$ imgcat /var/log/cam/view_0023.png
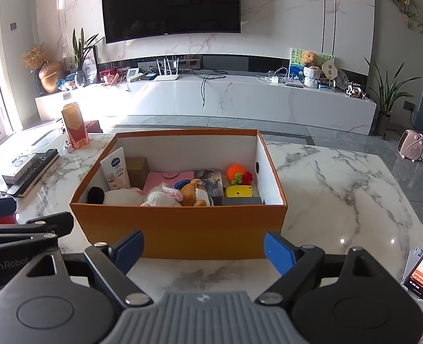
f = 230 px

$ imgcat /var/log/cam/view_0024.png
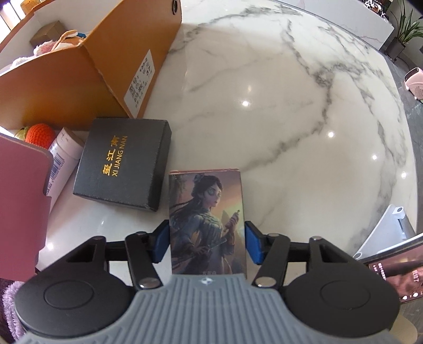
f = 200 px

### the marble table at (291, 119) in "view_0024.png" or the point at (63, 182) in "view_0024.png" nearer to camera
the point at (63, 182) in "view_0024.png"

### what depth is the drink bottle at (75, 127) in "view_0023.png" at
roughly 597 mm

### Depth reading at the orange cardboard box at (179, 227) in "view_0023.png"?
roughly 285 mm

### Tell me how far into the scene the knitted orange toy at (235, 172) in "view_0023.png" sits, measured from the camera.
roughly 456 mm

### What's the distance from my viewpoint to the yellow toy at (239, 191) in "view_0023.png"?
roughly 431 mm

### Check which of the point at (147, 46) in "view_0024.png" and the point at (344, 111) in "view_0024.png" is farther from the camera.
the point at (344, 111) in "view_0024.png"

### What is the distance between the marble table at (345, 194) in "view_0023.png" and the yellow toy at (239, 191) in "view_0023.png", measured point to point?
roughly 253 mm

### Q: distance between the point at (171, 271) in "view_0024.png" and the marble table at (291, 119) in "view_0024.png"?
roughly 192 mm

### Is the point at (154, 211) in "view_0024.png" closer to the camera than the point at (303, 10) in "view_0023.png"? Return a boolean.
true

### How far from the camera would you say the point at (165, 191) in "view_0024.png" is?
roughly 173 mm

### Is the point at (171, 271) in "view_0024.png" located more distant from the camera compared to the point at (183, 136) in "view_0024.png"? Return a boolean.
false

